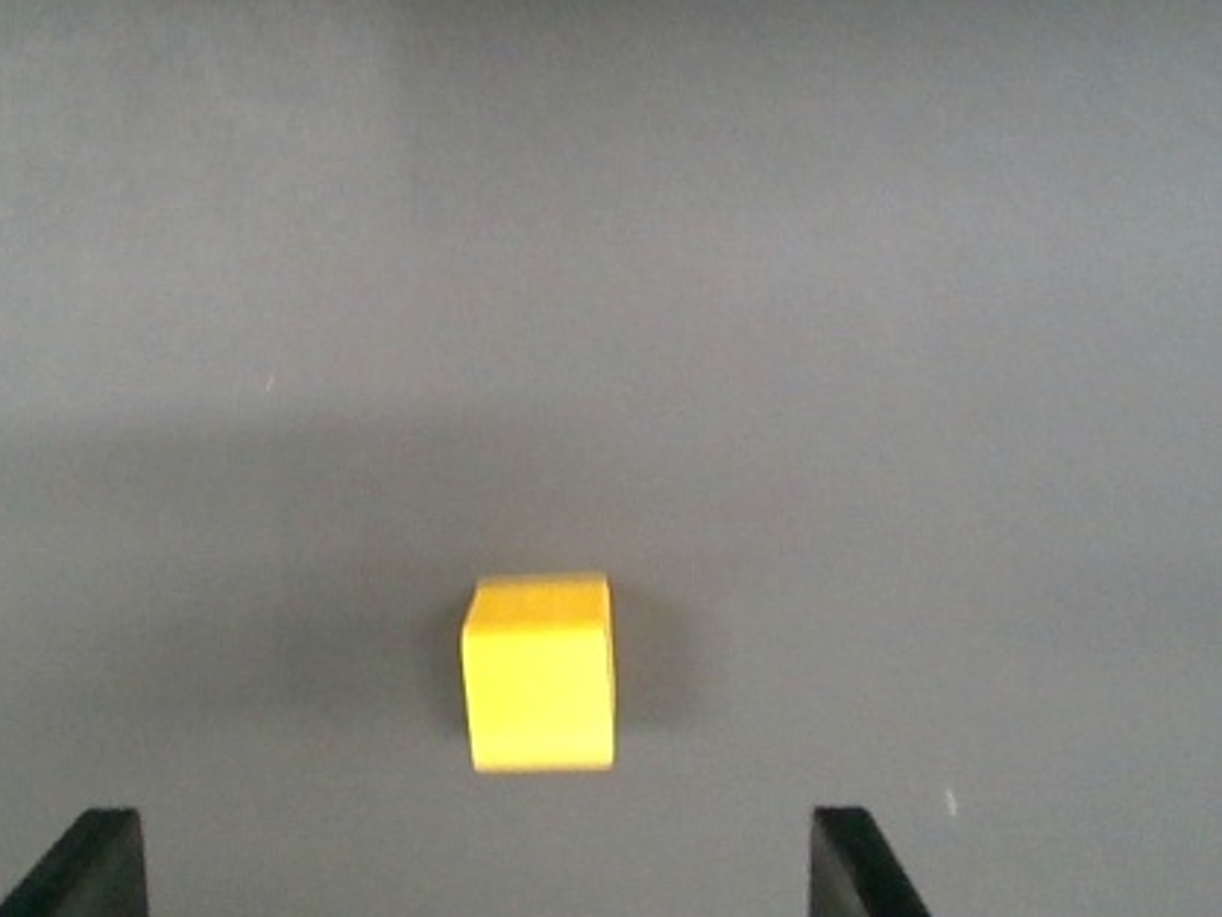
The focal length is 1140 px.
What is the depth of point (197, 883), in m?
0.477
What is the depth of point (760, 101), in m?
0.388
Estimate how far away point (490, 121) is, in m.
0.396
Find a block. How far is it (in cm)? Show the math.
Location: (537, 672)
Opposite edges: (533, 578), (544, 771)
Size in pixels = sqrt((544 - 533)^2 + (771 - 578)^2) = 193 px
Actual size: about 7.1 cm
Depth = focal length * actual size / size in pixels = 1140 * 7.1 / 193 = 41.9 cm
